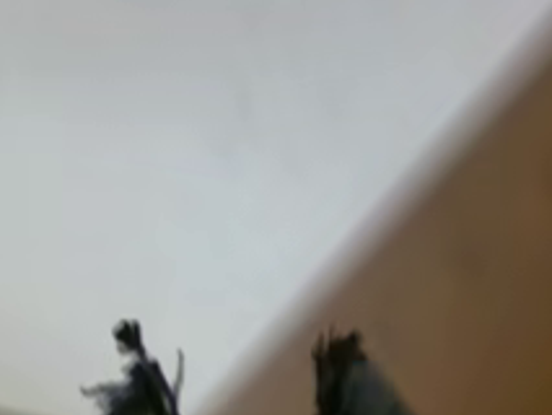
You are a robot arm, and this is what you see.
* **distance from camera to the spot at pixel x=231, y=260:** 29.9 inches
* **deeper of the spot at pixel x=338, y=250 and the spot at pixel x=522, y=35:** the spot at pixel x=338, y=250
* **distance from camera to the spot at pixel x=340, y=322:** 27.8 inches
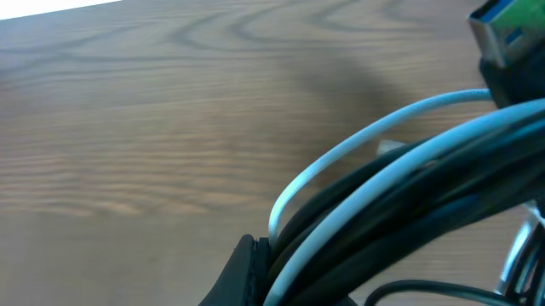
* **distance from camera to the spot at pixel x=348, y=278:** 2.5 inches
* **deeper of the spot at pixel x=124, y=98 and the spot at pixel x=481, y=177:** the spot at pixel x=124, y=98
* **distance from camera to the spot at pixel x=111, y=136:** 13.4 inches
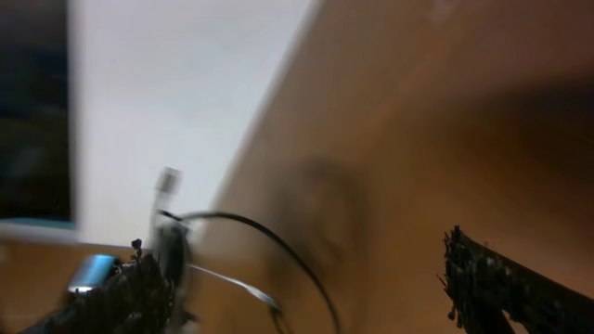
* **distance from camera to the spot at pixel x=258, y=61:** 23.3 inches
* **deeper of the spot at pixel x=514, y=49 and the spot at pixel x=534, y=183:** the spot at pixel x=514, y=49
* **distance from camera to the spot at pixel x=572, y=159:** 6.0 inches
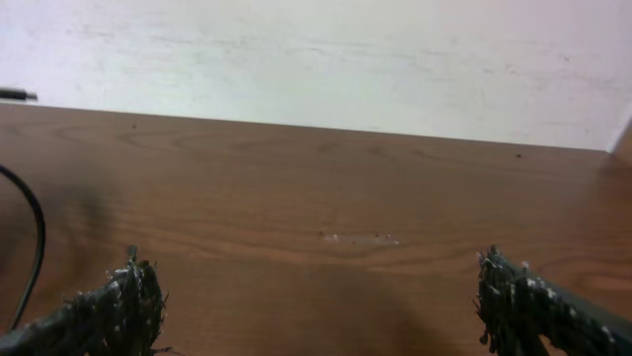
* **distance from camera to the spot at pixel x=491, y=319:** 3.3 inches
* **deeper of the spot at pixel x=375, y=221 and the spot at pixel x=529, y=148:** the spot at pixel x=529, y=148
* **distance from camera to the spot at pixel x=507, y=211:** 15.9 inches
